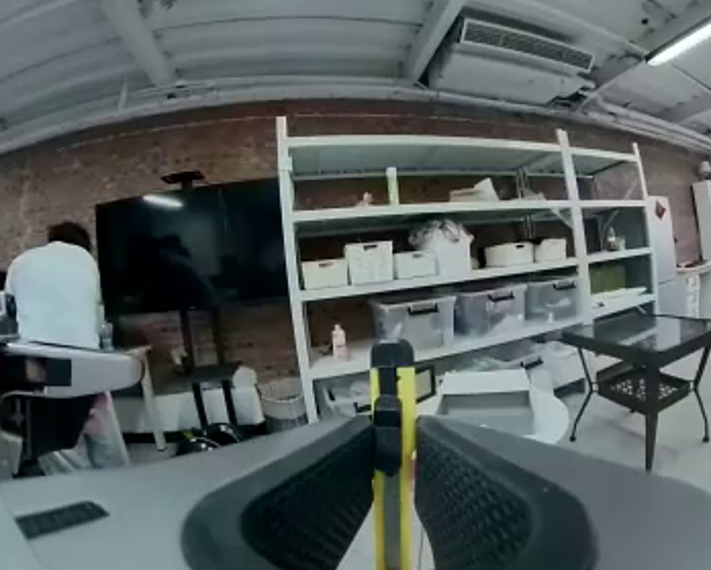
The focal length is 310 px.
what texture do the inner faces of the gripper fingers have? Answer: They're black with a bumpy, grid-like texture.
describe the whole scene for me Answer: A workshop-like room with a brick wall, white metal shelving full of bins and boxes, and a large dark screen on a stand. A person in a white top is at a table on the left, and a dark table with a glassy top stands on the right. In the foreground, the gripper has a yellow and black tool between its fingers.
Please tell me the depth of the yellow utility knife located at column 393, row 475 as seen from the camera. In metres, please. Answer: 0.10 metres
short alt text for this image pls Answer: Gripper holding yellow and black tool, facing storage shelves
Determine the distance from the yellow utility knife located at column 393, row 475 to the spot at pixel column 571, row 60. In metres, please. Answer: 2.99 metres
